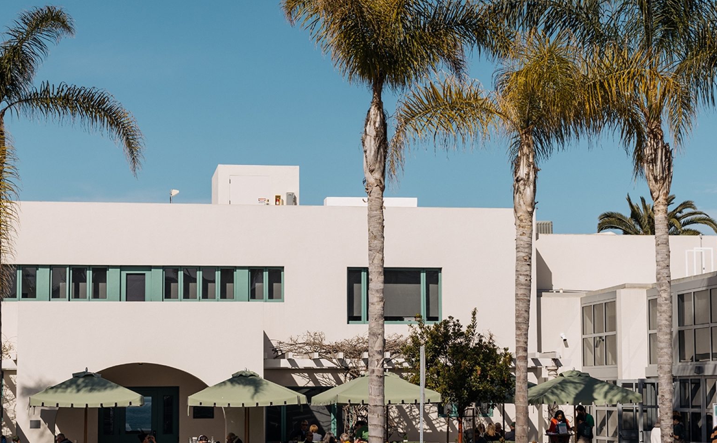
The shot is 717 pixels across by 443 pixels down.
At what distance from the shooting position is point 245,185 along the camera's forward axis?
116 ft

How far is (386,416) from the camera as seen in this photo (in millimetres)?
29446

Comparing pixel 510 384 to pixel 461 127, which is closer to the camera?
pixel 461 127

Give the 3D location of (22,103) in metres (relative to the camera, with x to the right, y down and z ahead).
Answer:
(-6.08, -2.13, 20.17)

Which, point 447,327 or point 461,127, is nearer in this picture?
point 461,127

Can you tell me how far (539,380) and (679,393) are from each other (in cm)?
526

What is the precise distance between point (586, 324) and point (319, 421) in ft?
26.0

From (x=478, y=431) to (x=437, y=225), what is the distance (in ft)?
18.7

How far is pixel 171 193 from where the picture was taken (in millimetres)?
36338

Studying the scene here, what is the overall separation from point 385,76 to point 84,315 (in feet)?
36.3

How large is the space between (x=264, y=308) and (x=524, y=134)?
39.1 ft

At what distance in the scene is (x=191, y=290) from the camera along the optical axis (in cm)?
2960

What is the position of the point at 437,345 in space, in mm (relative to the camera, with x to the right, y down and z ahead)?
(1772, 2767, 24820)

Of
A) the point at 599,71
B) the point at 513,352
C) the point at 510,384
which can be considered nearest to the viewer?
the point at 599,71

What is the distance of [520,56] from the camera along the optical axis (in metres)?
19.6

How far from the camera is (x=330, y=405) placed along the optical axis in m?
29.6

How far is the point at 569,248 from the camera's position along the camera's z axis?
33.7 metres

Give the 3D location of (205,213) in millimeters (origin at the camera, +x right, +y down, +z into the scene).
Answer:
(-4096, -210, 29709)

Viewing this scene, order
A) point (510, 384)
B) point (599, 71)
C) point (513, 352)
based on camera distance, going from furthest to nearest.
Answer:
1. point (513, 352)
2. point (510, 384)
3. point (599, 71)

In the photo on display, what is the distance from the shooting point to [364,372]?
29096 mm

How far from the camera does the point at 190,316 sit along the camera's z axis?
89.4 feet

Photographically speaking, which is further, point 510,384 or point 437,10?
point 510,384

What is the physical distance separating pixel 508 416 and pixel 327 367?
5.15 m
